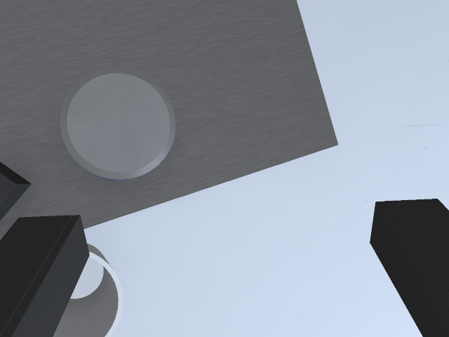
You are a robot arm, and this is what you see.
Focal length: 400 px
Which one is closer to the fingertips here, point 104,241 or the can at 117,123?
the can at 117,123
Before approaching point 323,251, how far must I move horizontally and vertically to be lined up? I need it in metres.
right: 0.102 m and down: 0.198 m
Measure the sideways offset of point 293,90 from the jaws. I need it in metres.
right: 0.073 m
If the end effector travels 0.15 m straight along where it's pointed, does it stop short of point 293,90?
yes
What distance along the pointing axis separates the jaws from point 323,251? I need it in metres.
0.246 m
